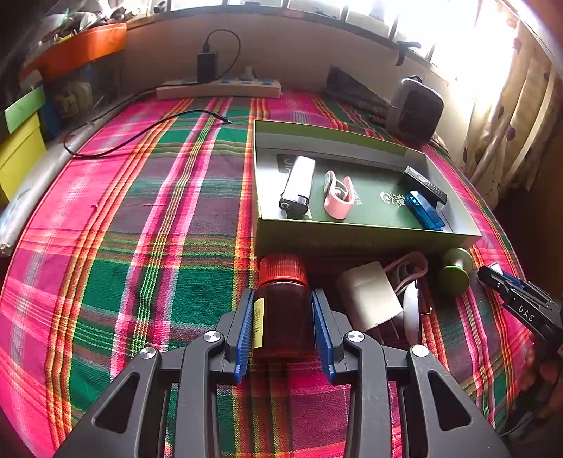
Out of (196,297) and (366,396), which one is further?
(196,297)

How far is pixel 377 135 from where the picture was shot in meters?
0.331

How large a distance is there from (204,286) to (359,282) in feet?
0.313

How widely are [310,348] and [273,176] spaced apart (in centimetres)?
15.3

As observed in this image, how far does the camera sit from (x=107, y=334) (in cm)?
9.4

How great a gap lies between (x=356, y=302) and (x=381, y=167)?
0.204 meters

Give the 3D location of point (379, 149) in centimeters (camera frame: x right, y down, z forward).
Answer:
(12.5, -11.3, 23.8)

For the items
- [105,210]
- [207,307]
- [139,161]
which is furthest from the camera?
[139,161]

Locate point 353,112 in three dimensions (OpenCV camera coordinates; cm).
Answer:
(15.9, -28.1, 40.2)

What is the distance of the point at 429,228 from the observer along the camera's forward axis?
0.188 meters

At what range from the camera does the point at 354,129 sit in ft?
1.044

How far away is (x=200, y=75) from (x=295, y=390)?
0.494m

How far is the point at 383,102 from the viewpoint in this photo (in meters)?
0.411

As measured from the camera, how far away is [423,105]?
11.53 inches

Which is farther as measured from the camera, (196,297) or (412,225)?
(412,225)

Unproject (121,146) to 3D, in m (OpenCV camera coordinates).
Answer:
(-0.197, -0.115, 0.195)

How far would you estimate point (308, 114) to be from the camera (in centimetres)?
31.5

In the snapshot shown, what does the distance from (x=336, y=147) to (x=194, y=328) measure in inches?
9.10

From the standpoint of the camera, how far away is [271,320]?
0.099 meters

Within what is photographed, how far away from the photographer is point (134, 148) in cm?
20.5

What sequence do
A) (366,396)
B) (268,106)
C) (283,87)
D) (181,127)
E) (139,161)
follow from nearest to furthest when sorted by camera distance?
(366,396) < (139,161) < (181,127) < (268,106) < (283,87)

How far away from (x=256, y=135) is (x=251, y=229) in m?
0.118

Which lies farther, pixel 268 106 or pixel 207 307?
pixel 268 106
